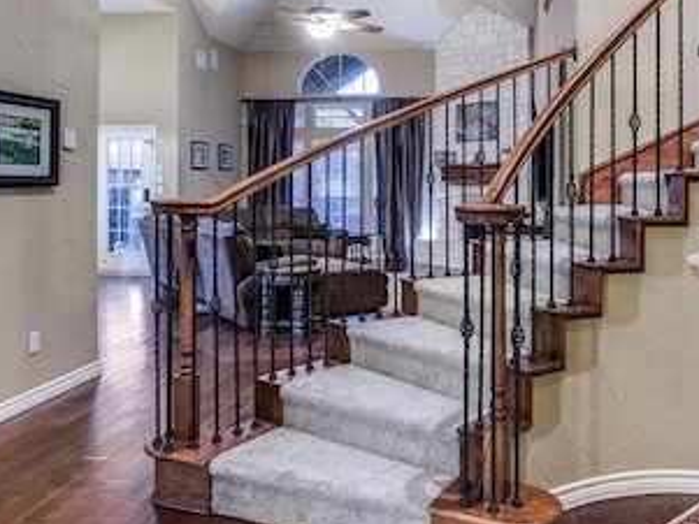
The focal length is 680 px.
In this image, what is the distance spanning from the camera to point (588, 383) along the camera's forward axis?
8.38 ft

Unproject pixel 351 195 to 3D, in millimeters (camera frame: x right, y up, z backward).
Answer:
(78, 980, -9938)

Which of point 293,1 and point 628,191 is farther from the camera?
point 293,1

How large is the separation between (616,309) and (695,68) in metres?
1.71

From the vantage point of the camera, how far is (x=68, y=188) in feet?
14.2

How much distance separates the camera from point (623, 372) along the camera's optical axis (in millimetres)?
2561

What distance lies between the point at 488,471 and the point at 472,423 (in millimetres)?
195

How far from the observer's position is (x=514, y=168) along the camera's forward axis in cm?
210

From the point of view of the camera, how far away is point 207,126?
9173 millimetres

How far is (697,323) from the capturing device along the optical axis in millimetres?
2490

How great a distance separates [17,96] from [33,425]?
5.51 ft

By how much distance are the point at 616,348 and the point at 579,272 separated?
32 centimetres

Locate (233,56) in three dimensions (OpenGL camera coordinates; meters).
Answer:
(-1.61, 2.95, -9.79)

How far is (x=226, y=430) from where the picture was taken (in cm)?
316

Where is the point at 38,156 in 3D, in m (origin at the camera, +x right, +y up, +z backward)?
(-1.67, 0.60, -4.01)

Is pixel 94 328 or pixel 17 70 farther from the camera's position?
pixel 94 328

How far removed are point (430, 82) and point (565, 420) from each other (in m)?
7.42

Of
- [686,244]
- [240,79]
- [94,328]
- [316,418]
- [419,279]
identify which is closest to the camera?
[686,244]

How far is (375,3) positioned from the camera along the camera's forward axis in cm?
893

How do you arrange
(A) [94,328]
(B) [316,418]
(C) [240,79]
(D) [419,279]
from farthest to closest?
(C) [240,79] → (A) [94,328] → (D) [419,279] → (B) [316,418]

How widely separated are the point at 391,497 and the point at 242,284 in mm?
3299

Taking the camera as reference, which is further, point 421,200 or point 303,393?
point 421,200

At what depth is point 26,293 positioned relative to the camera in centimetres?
403
